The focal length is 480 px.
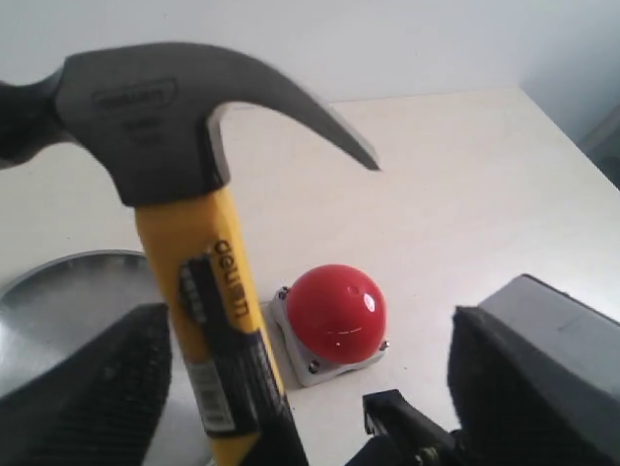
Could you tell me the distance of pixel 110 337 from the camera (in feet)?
0.315

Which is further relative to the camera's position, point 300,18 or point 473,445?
point 300,18

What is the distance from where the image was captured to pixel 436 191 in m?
0.662

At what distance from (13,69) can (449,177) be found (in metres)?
0.538

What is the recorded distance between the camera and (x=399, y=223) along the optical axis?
0.599 metres

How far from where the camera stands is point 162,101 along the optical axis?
122mm

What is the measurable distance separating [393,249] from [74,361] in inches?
19.74

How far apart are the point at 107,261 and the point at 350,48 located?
0.398 metres

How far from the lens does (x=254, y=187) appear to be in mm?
549

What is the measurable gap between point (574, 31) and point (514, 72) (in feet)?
0.382

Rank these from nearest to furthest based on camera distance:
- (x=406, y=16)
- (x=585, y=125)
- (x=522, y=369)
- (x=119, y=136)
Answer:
(x=522, y=369)
(x=119, y=136)
(x=406, y=16)
(x=585, y=125)

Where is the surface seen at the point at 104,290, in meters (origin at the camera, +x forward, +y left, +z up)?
(0.408, 0.170, -0.048)

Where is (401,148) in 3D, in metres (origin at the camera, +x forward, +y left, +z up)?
(0.692, -0.132, 0.121)

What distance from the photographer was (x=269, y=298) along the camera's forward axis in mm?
471

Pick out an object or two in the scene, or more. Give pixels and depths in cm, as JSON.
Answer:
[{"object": "plate", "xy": [64, 295], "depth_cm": 39.3}]

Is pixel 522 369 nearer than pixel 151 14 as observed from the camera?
Yes

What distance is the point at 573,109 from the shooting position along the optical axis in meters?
1.133

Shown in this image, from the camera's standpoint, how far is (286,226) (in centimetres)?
53.2
